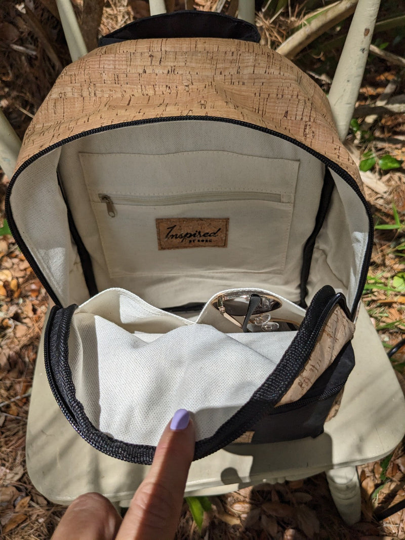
What's the distance between the sunglasses seen at column 254, row 311 and the sunglasses lens seen at column 244, row 304 in cm? Answer: Looks like 1.1 cm.
